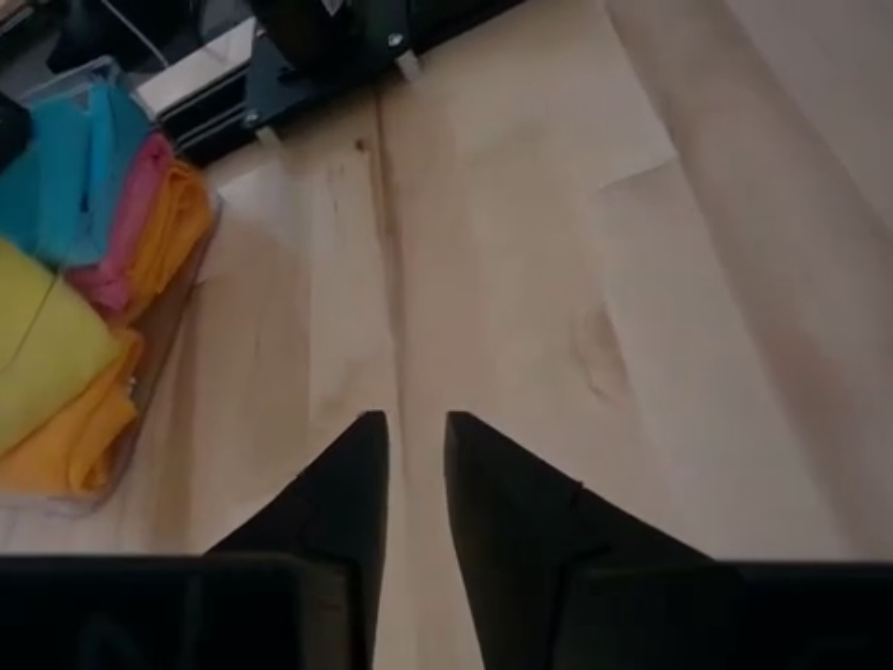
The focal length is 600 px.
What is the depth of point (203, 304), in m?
0.366
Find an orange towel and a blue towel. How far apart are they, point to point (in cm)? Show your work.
Orange towel: at (173, 229), depth: about 37.3 cm
Blue towel: at (45, 205), depth: about 31.2 cm
Gap across the image: about 4.7 cm
Depth gap = 37.3 - 31.2 = 6.1 cm
Total distance = sqrt(gap across the image^2 + depth gap^2) = sqrt(4.7^2 + 6.1^2) = 7.7 cm
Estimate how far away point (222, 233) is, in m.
0.393
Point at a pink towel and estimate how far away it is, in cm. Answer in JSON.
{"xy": [99, 280], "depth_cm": 32.6}
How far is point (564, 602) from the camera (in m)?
0.059
